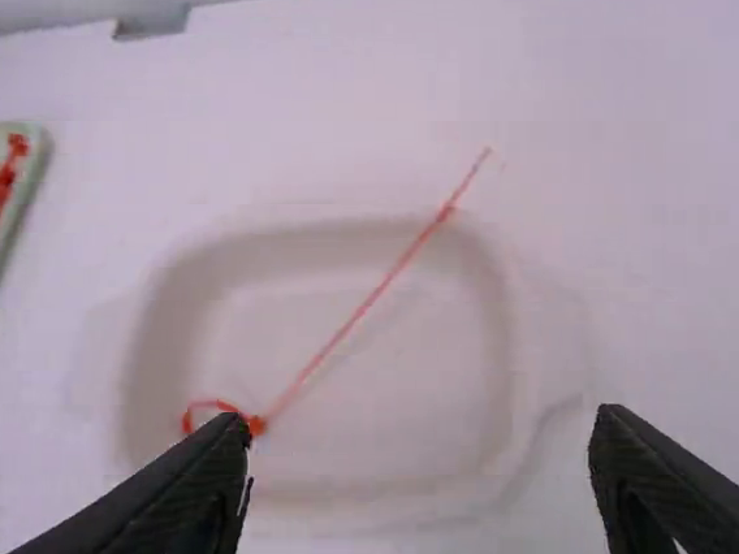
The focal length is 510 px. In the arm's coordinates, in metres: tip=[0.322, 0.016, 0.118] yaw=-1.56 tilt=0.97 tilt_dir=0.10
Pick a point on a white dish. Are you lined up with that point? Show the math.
White dish: at (522, 323)
Going straight down, the gripper lands at: (464, 491)
Error right in the image ≈ 0.029 m
Error up in the image ≈ 0.069 m
Image right, in the arm's axes = (cos(yaw), sin(yaw)) = (cos(-1.56), sin(-1.56)) = (0.011, -1.000)
Image up, in the arm's axes = (-sin(yaw), cos(yaw)) = (1.000, 0.011)
Move = error right × image right + error up × image up = 0.029 × (0.011, -1.000) + 0.069 × (1.000, 0.011) = (0.069, -0.028) m
Target = tip + move = (0.322, 0.016) + (0.069, -0.028) = (0.391, -0.012) m
Distance to move = √(0.069² + (-0.028)²) = 0.074 m
Lined up (within 0.02 m)? 0.074 ≥ 0.02, so no
